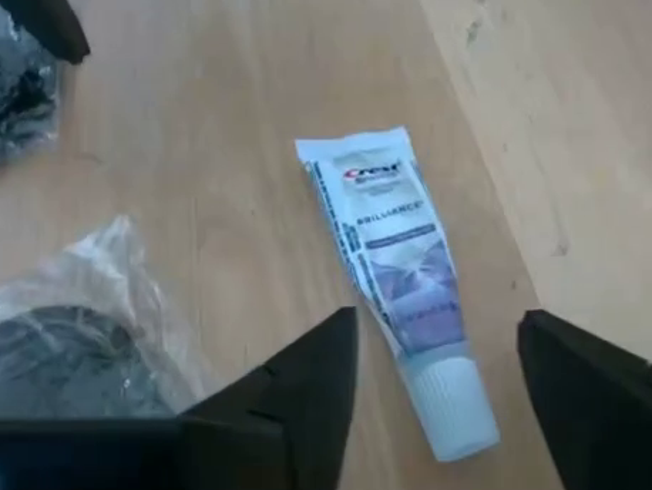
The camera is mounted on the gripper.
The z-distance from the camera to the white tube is 0.14 m.
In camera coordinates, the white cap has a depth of 0.11 m.
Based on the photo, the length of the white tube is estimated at 0.10 m.
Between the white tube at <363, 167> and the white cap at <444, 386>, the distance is 0.07 m.
